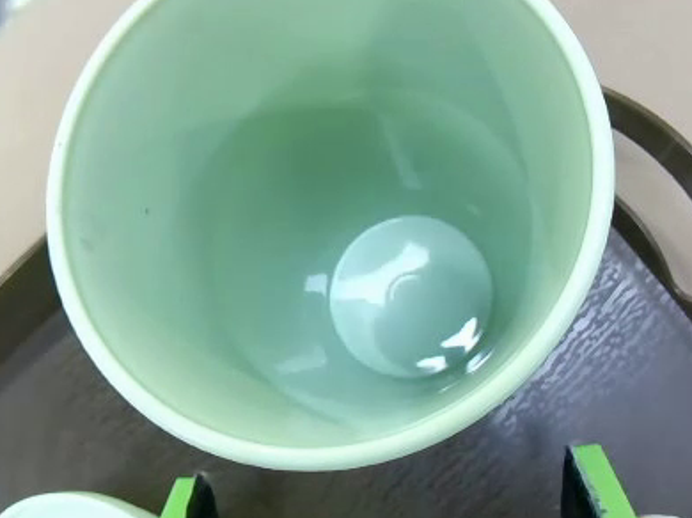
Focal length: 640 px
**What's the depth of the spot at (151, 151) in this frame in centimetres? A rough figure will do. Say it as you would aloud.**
Twelve centimetres

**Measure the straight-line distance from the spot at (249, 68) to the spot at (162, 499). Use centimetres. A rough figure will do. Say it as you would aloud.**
Nineteen centimetres

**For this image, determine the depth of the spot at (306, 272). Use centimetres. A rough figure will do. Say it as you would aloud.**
Twenty centimetres

